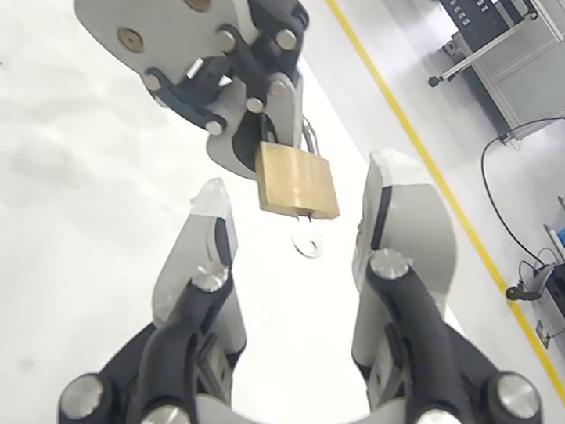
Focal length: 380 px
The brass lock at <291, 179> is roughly four centimetres across.
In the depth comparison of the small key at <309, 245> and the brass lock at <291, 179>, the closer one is the brass lock.
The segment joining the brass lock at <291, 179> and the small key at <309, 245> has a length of twenty-three centimetres.
